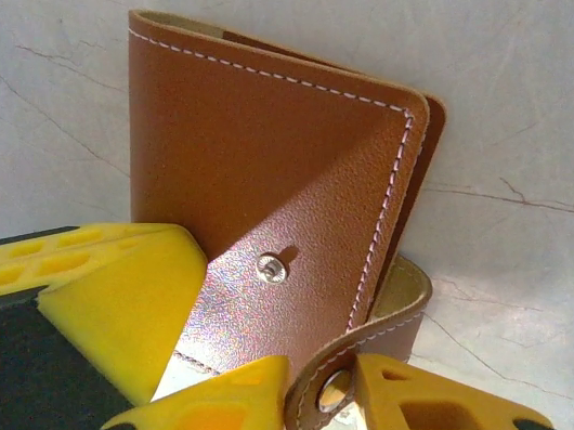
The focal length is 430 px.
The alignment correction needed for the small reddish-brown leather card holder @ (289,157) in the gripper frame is 0.007 metres to the left and 0.044 metres up.
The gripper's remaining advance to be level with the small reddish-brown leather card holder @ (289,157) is 0.020 metres.
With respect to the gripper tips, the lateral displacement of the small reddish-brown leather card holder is 0.007 metres to the left.
